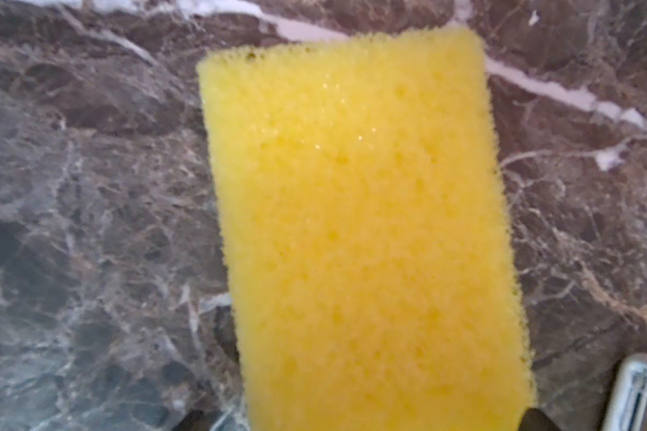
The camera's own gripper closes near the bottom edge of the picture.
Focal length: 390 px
**From the hand camera, give the yellow sponge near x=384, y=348's vertical offset from the gripper centerline. I need it in inches. Just the number. Count up as positive.**
0.8

**Please estimate how far the yellow sponge lies ahead of the gripper tips along its pointing axis. I need it in inches. Just the number.**
0.2

